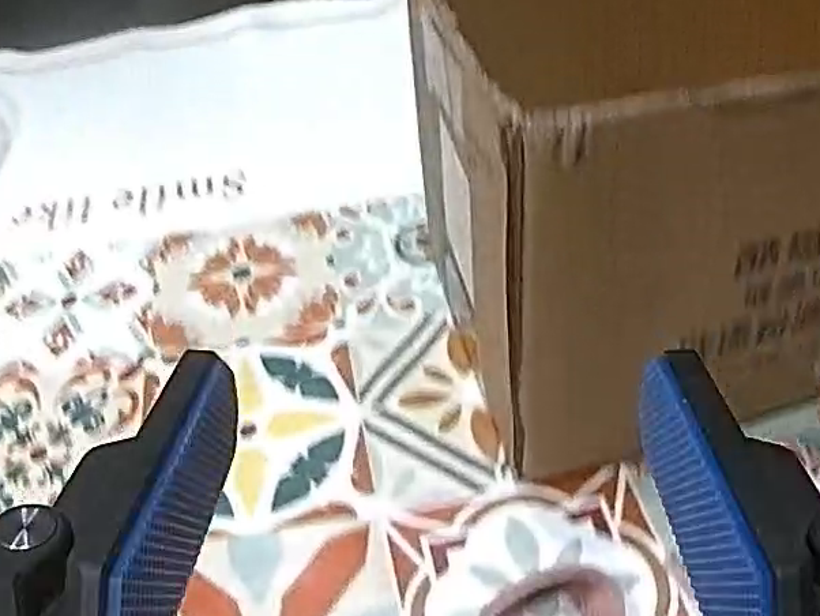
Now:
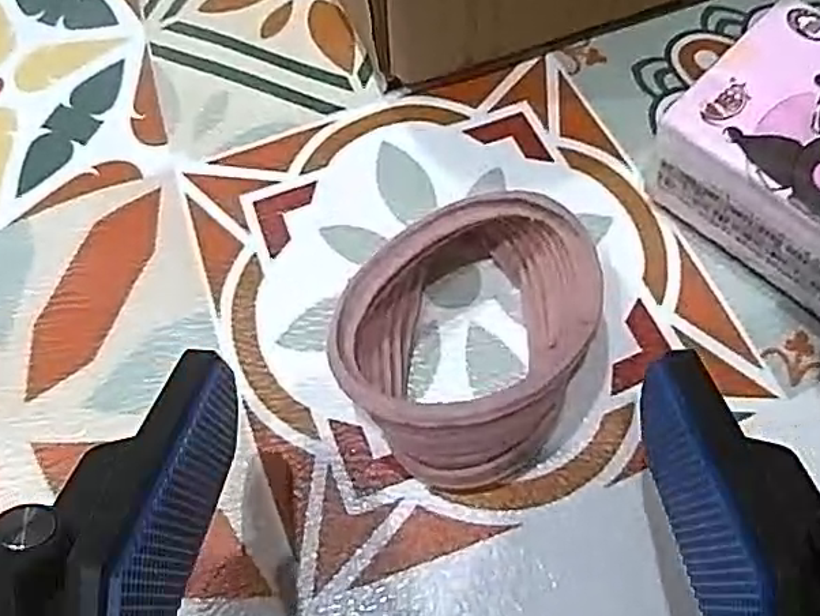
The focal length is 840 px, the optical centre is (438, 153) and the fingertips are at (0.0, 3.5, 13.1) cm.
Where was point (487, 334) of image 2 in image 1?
out of view
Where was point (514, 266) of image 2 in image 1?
[579, 601]
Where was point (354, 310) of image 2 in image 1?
out of view
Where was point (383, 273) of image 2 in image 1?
[505, 600]
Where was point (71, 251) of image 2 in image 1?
[309, 555]
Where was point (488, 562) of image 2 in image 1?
out of view
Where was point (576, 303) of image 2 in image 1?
out of view
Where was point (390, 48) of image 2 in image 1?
[523, 457]
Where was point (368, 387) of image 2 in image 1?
out of view
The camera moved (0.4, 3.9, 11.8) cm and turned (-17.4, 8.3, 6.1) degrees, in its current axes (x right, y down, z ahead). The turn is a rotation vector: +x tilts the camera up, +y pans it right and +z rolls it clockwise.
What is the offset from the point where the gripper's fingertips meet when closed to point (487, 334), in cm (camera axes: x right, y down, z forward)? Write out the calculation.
In image 1: out of view, so can't triangulate
Depth by eye ≈ 14.8 cm
Right of the camera = (x − centre x) × depth / focal length = (487 − 438) × 14.8 / 840 = 0.9 cm
Down from the camera = (y − centre y) × depth / focal length = (334 − 153) × 14.8 / 840 = 3.2 cm
From the fingertips = (right, down, depth) − fingertips = (0.9, 3.2, 14.8) − (0.0, 3.5, 13.1) = (0.9, -0.3, 1.7) cm
Between the fingers? no
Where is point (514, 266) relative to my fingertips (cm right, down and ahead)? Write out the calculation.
In image 1: (579, 601)
Lens distortion: too large to triangulate
Depth by eye ≈ 15.1 cm
Right of the camera = (x − centre x) × depth / focal length = (514 − 438) × 15.1 / 840 = 1.4 cm
Down from the camera = (y − centre y) × depth / focal length = (266 − 153) × 15.1 / 840 = 2.0 cm
From the fingertips = (right, down, depth) − fingertips = (1.4, 2.0, 15.1) − (0.0, 3.5, 13.1) = (1.4, -1.5, 2.0) cm
Between the fingers? no
